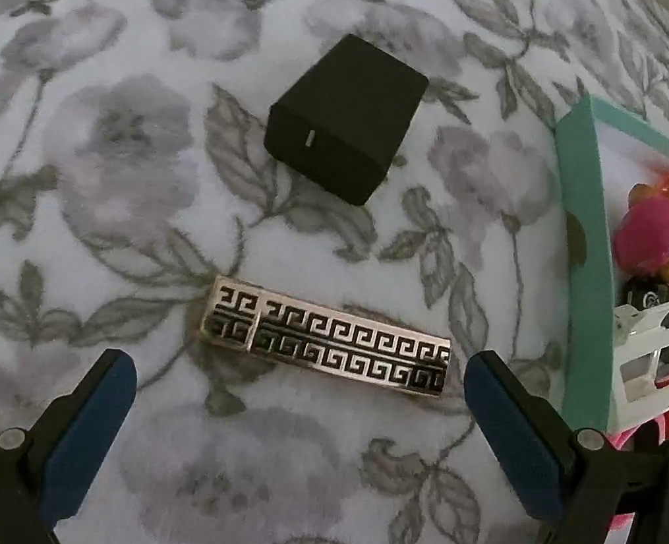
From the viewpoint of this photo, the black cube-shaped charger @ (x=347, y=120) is 12.1 centimetres away.
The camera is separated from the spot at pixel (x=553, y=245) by 16.4 centimetres.
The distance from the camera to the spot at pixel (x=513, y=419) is 8.6 centimetres.
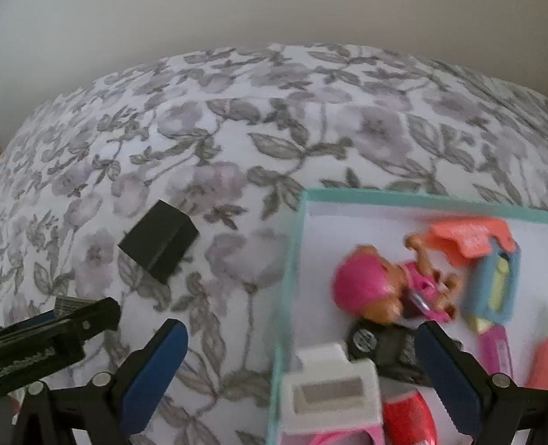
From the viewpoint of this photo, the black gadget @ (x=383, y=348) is 12.7 centimetres away.
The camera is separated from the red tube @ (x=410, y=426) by 10.4 centimetres.
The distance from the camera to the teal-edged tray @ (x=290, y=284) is 15.4 centimetres.
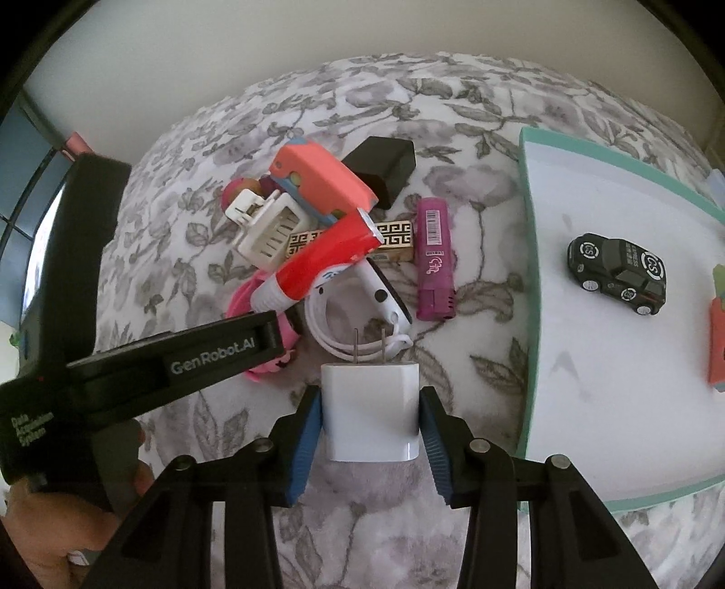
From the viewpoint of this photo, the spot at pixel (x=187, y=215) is 25.3 centimetres away.
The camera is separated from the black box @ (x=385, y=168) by 15.6 centimetres.
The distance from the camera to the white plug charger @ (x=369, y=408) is 10.4 centimetres.
